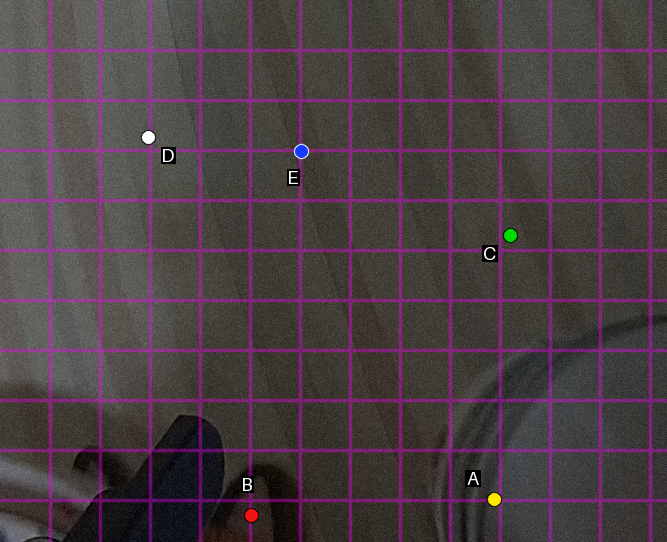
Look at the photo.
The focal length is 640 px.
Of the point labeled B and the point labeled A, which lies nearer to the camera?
The point labeled A.

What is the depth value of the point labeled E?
10.4 in.

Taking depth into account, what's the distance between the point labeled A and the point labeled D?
7.7 in.

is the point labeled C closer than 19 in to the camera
Yes.

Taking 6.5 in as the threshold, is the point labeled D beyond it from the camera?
Yes.

